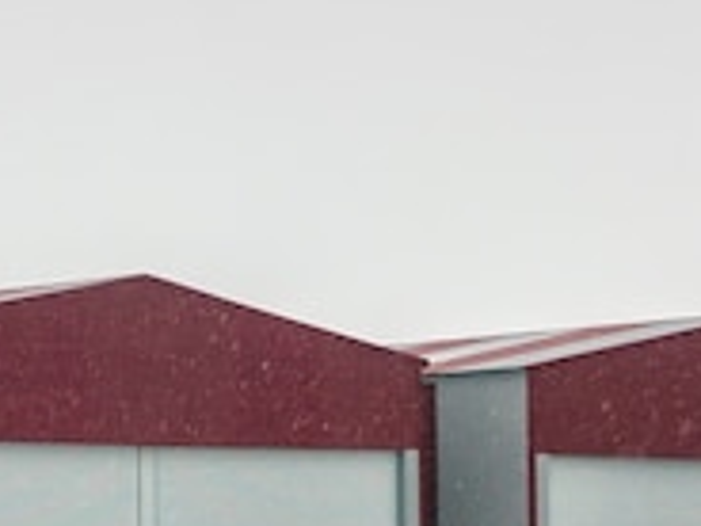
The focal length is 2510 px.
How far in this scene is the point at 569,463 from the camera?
72.3 metres

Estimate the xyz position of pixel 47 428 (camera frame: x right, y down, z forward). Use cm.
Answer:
(-770, 421, 6351)

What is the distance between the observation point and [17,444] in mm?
62975

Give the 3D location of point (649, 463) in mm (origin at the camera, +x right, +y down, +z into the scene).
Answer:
(8788, 5887, 73953)

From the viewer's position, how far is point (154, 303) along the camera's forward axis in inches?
2604

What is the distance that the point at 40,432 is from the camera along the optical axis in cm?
6338

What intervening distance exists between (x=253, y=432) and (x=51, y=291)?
23.1 feet

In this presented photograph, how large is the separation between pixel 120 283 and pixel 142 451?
14.5ft

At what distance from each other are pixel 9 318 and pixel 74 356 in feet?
6.82

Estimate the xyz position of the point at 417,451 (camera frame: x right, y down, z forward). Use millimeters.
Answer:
(1894, 5364, 71314)

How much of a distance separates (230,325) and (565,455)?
11.1 meters

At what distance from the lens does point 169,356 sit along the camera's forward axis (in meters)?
66.2

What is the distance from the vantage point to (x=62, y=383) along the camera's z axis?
210 ft

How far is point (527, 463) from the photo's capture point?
71.3 metres

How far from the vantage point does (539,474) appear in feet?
234

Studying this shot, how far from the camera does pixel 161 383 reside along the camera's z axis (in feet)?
216
